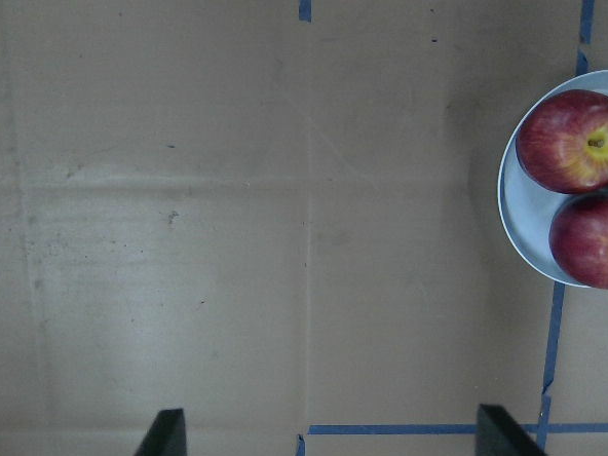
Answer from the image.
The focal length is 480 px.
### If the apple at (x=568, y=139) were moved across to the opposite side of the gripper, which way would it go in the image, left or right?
left

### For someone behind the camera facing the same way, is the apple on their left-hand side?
no

